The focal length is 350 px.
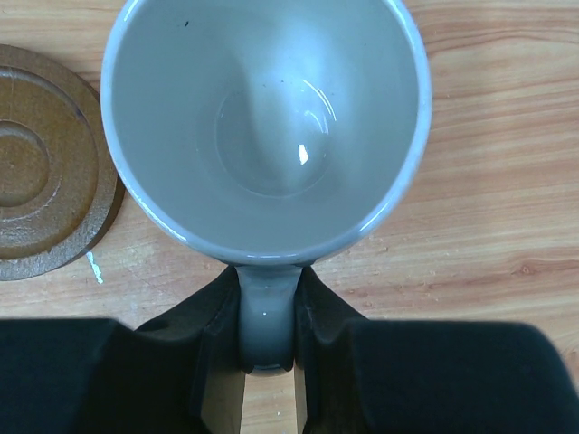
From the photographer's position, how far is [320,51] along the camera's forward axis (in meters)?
0.126

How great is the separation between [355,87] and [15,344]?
0.117 m

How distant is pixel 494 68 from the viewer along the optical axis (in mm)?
182

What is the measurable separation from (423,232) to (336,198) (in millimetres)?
85

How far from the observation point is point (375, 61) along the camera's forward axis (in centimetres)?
10.8

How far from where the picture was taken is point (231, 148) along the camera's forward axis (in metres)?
0.143

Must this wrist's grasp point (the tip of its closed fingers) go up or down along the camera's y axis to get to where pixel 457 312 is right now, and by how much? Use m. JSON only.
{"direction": "down", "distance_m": 0.034}

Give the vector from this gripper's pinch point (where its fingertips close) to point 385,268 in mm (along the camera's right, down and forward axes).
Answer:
(59, 9, 37)

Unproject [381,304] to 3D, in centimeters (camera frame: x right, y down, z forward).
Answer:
(5.0, 4.8, 18.7)

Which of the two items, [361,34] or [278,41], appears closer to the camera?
[361,34]

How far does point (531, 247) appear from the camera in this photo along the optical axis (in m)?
0.190

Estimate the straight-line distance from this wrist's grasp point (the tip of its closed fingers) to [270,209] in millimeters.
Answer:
26

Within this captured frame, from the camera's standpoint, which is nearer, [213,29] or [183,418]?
[183,418]

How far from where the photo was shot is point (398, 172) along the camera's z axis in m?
0.091

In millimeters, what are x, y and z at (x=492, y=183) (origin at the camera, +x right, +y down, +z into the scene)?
(110, -17, 186)

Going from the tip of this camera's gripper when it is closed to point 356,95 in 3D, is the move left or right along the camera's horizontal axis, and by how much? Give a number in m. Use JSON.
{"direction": "right", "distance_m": 0.031}

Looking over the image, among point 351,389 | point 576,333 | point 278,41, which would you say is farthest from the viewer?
point 576,333

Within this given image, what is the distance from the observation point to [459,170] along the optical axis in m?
0.185

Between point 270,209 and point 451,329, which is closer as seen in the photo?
point 451,329

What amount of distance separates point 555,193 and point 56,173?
0.840 ft

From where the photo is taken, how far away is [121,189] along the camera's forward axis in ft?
0.567

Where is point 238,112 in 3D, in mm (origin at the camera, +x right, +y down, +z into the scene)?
(-20, -41, 141)

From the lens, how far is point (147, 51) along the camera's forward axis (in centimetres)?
9.8

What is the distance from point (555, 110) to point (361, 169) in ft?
0.466

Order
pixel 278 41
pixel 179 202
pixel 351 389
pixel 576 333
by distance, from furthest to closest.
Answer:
pixel 576 333 → pixel 278 41 → pixel 179 202 → pixel 351 389

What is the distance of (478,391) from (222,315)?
2.40 inches

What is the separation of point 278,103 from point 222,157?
31 mm
